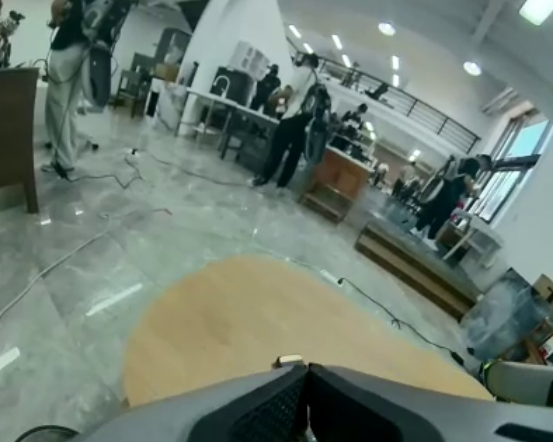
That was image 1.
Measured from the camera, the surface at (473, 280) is 214 cm away.
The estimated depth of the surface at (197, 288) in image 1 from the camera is 37 cm.
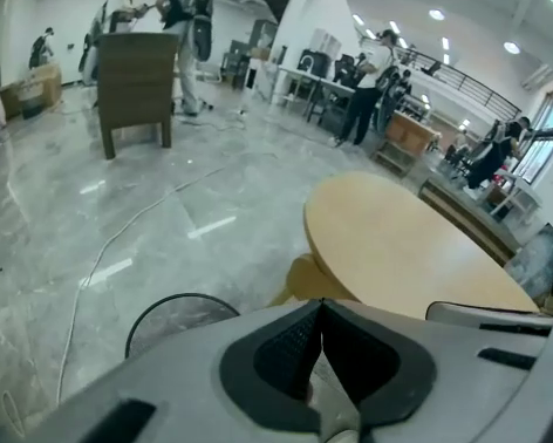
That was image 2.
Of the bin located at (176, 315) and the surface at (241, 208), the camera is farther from the surface at (241, 208).
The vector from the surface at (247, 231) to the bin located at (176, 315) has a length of 43 cm.
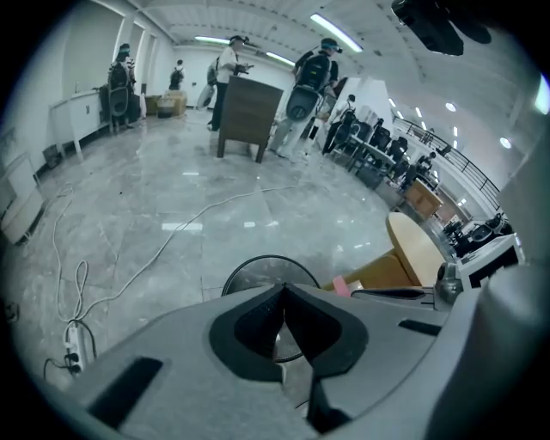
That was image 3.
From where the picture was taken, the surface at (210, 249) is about 52 cm away.
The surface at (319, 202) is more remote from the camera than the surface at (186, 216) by 55 cm.
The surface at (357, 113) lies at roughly 315 cm from the camera.
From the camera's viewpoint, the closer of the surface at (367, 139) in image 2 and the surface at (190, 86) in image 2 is the surface at (190, 86) in image 2.
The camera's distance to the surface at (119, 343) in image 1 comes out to 56 cm.
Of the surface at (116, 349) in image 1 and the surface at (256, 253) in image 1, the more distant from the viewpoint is the surface at (256, 253) in image 1.
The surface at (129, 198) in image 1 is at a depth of 131 cm.
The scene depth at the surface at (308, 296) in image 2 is 28 cm.
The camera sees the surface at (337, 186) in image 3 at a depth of 164 cm.
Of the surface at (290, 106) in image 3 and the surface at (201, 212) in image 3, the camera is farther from the surface at (290, 106) in image 3.
